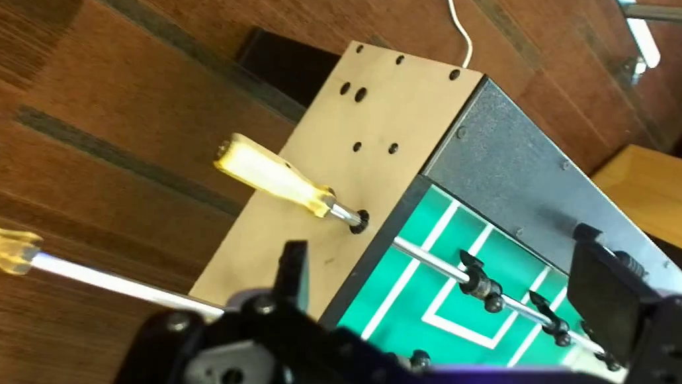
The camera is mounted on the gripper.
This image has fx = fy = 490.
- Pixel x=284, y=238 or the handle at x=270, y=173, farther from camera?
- Pixel x=284, y=238
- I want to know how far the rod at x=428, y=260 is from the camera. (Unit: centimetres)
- About 60.5 cm
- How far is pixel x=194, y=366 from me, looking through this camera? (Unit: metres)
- About 0.100 m
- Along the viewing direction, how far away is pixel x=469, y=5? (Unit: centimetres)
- About 153.2 cm
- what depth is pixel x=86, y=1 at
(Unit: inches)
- About 44.1 in
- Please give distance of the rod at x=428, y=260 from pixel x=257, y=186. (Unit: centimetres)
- About 25.8 cm
